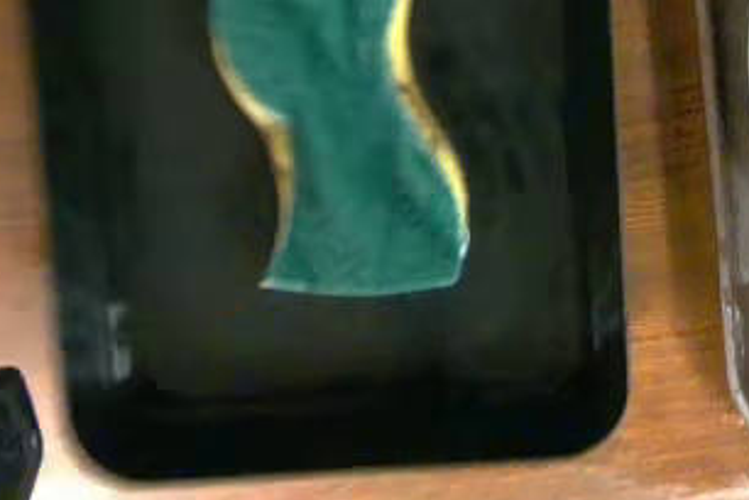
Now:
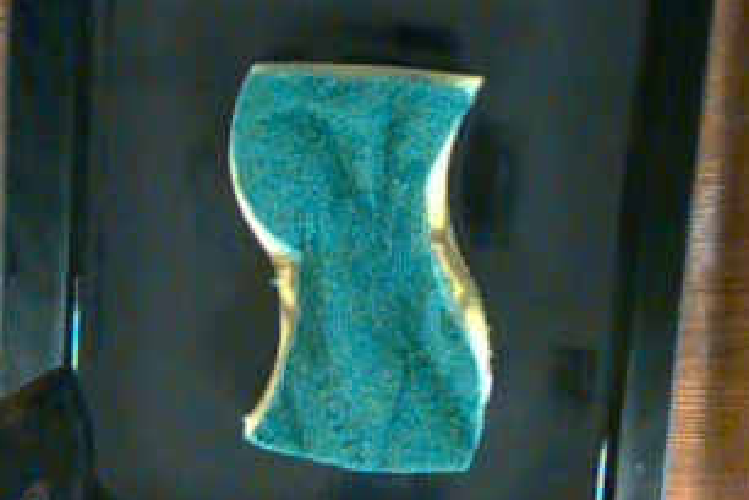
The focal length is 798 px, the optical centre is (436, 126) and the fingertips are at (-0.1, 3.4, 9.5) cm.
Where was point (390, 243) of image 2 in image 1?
[362, 96]
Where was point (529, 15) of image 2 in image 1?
out of view
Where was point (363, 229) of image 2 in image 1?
[336, 86]
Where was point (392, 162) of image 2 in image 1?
[354, 26]
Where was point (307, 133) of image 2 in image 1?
[277, 9]
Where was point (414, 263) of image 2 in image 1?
[384, 111]
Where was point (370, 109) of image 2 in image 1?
out of view
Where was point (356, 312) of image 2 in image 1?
[341, 160]
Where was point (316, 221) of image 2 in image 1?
[296, 84]
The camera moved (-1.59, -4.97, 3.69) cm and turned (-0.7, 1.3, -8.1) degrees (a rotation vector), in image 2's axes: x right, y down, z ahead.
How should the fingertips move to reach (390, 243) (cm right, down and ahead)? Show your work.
Match in image 1: (362, 96)
Lens distortion: small
Corrected for the turn = (362, 96) rotated by (0.7, -1.3, 8.1) degrees = (349, 75)
Parallax in y = 75 - 243 = -168 px
Pixels from centre = 75 - 126 = -51 px
Depth = (focal length * move down - pixels from centre * move ahead) / parallax = (798 * (-4.97) - (-51) * 3.69) / (-168) = (-3966.06 - (-188.19)) / (-168) = -3777.87 / (-168) = 22.5 cm
Right of the camera = (x - centre x) * depth / focal length = (390 - 436) * 22.5 / 798 = -1.3 cm
Down from the camera = (y - centre y) * depth / focal length = (243 - 126) * 22.5 / 798 = 3.3 cm
From the fingertips = (right, down, depth) - fingertips = (-1.3, 3.3, 22.5) - (-0.1, 3.4, 9.5) = (-1.2, -0.1, 13.0) cm
Would closing now pinch that exact spot? no
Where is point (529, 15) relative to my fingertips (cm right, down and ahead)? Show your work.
Match in image 1: out of view, so can't triangulate
Depth by eye ≈ 24.8 cm
Right of the camera = (x - centre x) * depth / focal length = (529 - 436) * 24.8 / 798 = 2.9 cm
Down from the camera = (y - centre y) * depth / focal length = (15 - 126) * 24.8 / 798 = -3.4 cm
From the fingertips = (right, down, depth) - fingertips = (2.9, -3.4, 24.8) - (-0.1, 3.4, 9.5) = (3.0, -6.8, 15.3) cm
Would closing now pinch that exact spot? no
